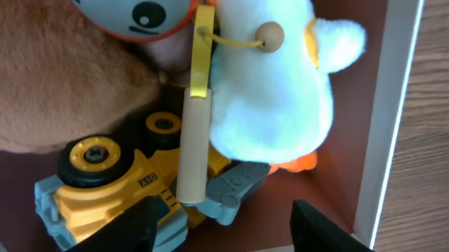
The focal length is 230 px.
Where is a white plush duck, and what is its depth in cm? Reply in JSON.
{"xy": [266, 91], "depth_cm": 10.3}
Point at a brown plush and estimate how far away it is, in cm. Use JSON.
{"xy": [63, 83], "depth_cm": 9.1}
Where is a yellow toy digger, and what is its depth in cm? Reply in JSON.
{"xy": [105, 185], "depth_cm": 10.5}
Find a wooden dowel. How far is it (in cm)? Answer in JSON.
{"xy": [191, 151], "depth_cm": 11.1}
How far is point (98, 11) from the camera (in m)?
0.08
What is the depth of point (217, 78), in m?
0.11
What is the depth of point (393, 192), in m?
0.23
